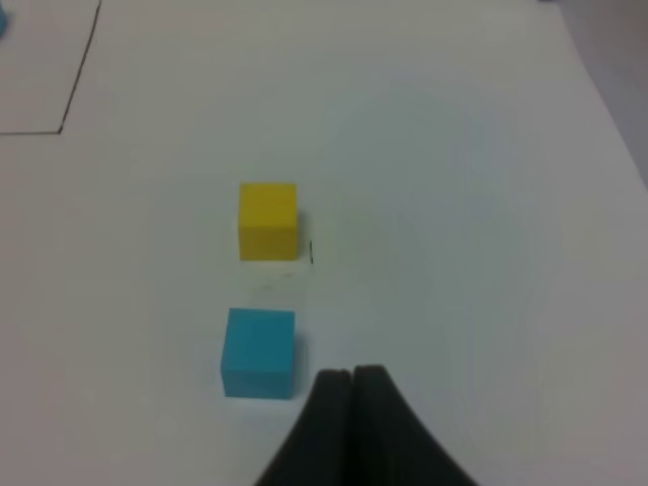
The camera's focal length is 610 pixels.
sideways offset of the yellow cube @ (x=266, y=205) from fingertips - Left: 4.1 centimetres.
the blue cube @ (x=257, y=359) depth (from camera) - 34.8 centimetres.
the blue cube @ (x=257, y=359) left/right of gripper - Left.
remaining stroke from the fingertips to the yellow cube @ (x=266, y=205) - 29.9 centimetres.
